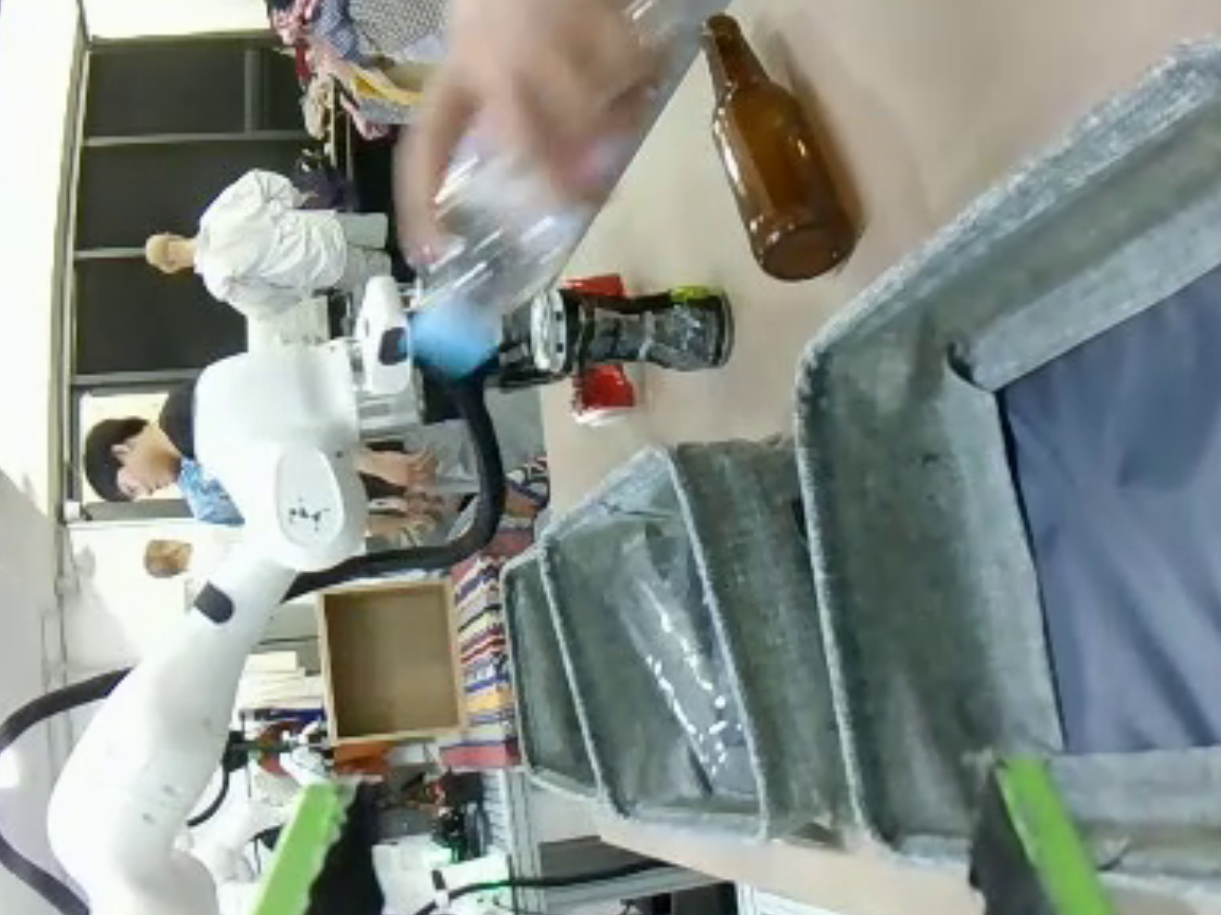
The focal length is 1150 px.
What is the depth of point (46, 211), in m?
4.863
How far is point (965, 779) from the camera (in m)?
0.465
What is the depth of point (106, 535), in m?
5.388
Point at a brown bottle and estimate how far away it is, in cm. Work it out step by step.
Pixel: (796, 220)
Endpoints: (722, 164), (810, 127)
Size in the image = √((810 − 722)² + (164 − 127)²) = 95 px
Real size ≈ 5.3 cm
Depth = focal length × real size / size in the image = 1150 × 5.3 / 95 = 64.2 cm
